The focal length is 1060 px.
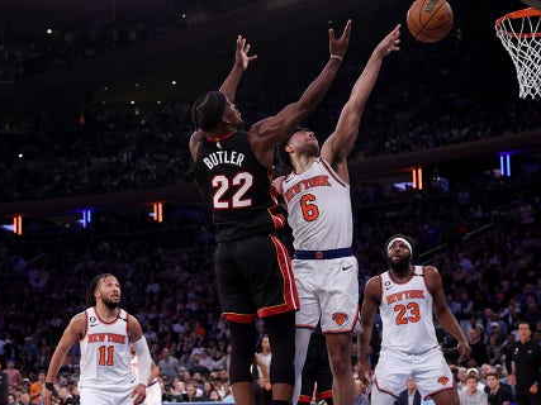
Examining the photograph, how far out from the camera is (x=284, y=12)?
3172cm

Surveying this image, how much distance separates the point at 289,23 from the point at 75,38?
900 centimetres

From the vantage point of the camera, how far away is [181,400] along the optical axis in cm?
1805

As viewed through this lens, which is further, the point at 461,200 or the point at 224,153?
the point at 461,200

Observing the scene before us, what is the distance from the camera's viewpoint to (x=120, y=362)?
9843 mm

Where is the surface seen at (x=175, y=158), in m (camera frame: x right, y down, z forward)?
(-3.10, -1.43, 34.85)

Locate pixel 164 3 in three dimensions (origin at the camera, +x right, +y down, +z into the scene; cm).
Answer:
(-369, -692, 3703)

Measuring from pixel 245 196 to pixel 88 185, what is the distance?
96.9ft

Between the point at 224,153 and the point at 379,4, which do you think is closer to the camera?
the point at 224,153

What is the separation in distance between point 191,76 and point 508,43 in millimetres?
26383

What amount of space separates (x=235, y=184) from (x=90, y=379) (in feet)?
12.8

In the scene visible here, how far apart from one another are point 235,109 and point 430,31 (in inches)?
113

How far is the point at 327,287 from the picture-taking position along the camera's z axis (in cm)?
762

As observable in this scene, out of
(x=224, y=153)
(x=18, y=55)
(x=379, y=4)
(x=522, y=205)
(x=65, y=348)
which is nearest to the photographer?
(x=224, y=153)

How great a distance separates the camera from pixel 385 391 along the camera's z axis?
29.9ft

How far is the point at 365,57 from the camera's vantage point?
3578 cm

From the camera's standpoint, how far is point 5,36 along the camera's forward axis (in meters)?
39.5

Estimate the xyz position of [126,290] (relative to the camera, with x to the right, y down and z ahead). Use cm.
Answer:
(-423, 258, 3134)

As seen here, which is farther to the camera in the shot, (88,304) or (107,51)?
(107,51)

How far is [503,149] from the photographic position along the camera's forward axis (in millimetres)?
27910

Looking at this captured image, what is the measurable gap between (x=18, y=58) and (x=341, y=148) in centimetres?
3246

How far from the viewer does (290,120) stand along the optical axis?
6289 mm

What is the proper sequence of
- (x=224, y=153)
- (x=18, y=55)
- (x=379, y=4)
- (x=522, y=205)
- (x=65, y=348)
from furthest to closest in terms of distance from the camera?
(x=18, y=55), (x=379, y=4), (x=522, y=205), (x=65, y=348), (x=224, y=153)
